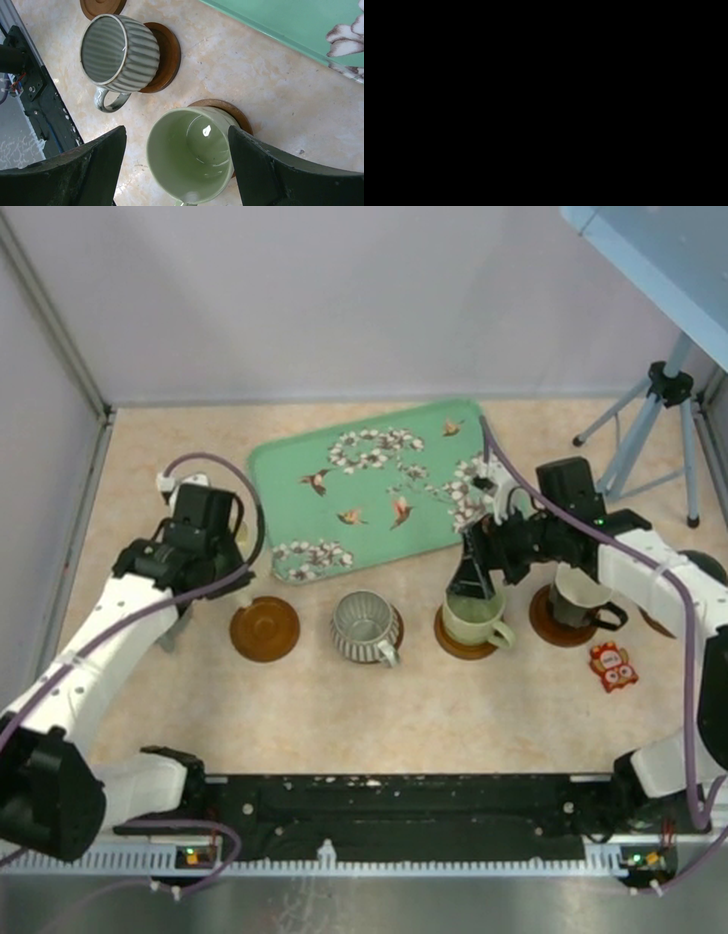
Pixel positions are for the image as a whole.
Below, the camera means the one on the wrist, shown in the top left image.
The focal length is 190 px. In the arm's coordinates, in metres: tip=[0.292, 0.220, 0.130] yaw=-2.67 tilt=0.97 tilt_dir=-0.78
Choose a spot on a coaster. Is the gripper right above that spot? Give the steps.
Coaster: at (237, 116)
Where the gripper would land: (211, 122)
Offset right in the image ≈ 0.034 m
Offset up in the image ≈ 0.009 m
Image right, in the arm's axes = (cos(yaw), sin(yaw)) = (cos(-2.67), sin(-2.67)) = (-0.891, -0.454)
Image up, in the arm's axes = (-sin(yaw), cos(yaw)) = (0.454, -0.891)
Move = offset right × image right + offset up × image up = 0.034 × (-0.891, -0.454) + 0.009 × (0.454, -0.891) = (-0.026, -0.023) m
Goal = tip + move = (0.292, 0.220) + (-0.026, -0.023) = (0.266, 0.197) m
Length of the move = √((-0.026)² + (-0.023)²) = 0.035 m
Lined up (within 0.02 m)? 0.035 ≥ 0.02, so no
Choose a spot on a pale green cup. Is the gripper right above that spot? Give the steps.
Pale green cup: at (191, 156)
Where the gripper would land: (211, 122)
Offset right in the image ≈ -0.025 m
Offset up in the image ≈ -0.046 m
Image right, in the arm's axes = (cos(yaw), sin(yaw)) = (cos(-2.67), sin(-2.67)) = (-0.891, -0.454)
Image up, in the arm's axes = (-sin(yaw), cos(yaw)) = (0.454, -0.891)
Move = offset right × image right + offset up × image up = -0.025 × (-0.891, -0.454) + (-0.046) × (0.454, -0.891) = (0.001, 0.052) m
Goal = tip + move = (0.292, 0.220) + (0.001, 0.052) = (0.293, 0.272) m
Length of the move = √(0.001² + 0.052²) = 0.052 m
Lined up (within 0.02 m)? 0.052 ≥ 0.02, so no
